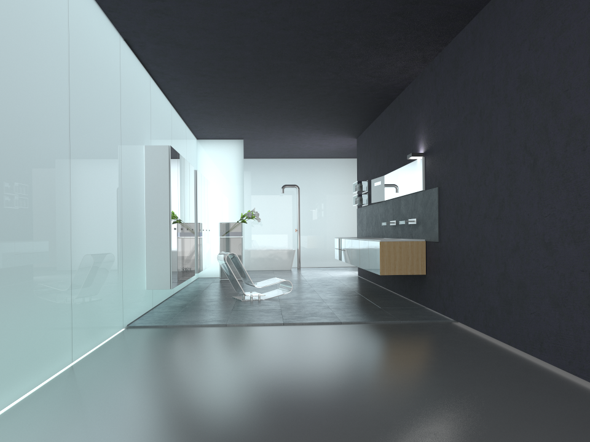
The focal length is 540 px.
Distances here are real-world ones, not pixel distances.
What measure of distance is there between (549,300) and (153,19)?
211 inches

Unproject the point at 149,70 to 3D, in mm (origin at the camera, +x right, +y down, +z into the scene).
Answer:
(-2293, -2368, 8618)

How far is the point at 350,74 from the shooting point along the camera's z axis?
29.4 ft

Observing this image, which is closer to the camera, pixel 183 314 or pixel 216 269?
pixel 183 314

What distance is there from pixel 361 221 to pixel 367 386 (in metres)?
10.1

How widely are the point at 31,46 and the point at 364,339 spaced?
4379 mm

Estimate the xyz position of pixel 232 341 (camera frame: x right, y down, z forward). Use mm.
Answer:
(-708, 1371, 6149)

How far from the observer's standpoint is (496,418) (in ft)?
11.6

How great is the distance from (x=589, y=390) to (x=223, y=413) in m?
2.79

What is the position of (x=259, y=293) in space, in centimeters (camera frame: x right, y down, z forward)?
(-65, 135, 1004)

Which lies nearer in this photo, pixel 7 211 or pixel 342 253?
pixel 7 211

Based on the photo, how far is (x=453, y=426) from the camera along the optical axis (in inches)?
134

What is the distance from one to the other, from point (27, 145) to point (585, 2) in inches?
178

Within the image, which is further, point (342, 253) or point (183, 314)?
point (342, 253)

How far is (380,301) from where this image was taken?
949 centimetres

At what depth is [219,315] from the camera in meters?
7.97

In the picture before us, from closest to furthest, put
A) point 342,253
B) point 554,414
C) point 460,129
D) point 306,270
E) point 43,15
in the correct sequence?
point 554,414 → point 43,15 → point 460,129 → point 342,253 → point 306,270

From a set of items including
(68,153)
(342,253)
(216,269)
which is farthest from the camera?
(216,269)

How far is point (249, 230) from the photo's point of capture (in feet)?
61.4

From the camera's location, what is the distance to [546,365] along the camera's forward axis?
4.92 metres

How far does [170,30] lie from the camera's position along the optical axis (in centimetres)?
695

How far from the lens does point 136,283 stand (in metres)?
7.75

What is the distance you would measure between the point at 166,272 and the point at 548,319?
216 inches
